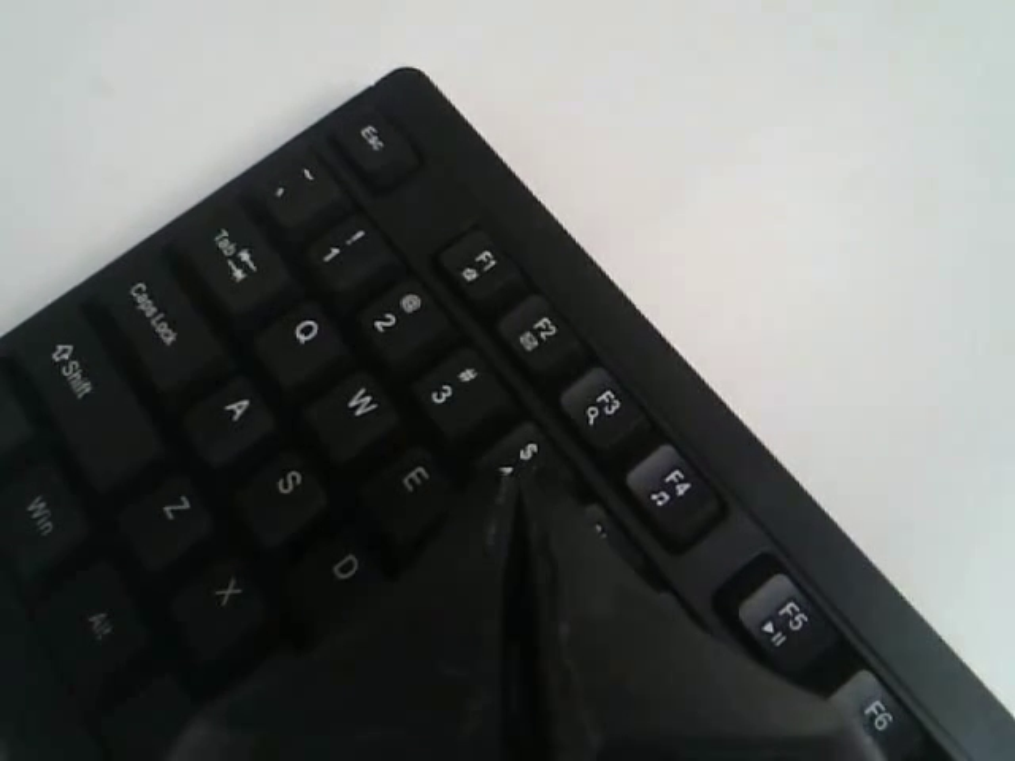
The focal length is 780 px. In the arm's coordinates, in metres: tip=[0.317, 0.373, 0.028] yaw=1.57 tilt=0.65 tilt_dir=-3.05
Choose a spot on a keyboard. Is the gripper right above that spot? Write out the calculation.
Keyboard: pixel (248, 416)
Where the gripper would land: (520, 570)
Gap right in the image ≈ -0.053 m
Gap up in the image ≈ 0.028 m
Image right, in the arm's axes = (cos(yaw), sin(yaw)) = (cos(1.57), sin(1.57)) = (0.001, 1.000)
Image up, in the arm's axes = (-sin(yaw), cos(yaw)) = (-1.000, 0.001)
Move = gap right × image right + gap up × image up = -0.053 × (0.001, 1.000) + 0.028 × (-1.000, 0.001) = (-0.028, -0.053) m
Target = tip + move = (0.317, 0.373) + (-0.028, -0.053) = (0.289, 0.320) m
Length of the move = √((-0.028)² + (-0.053)²) = 0.060 m
Lined up (within 0.02 m)? 0.060 ≥ 0.02, so no
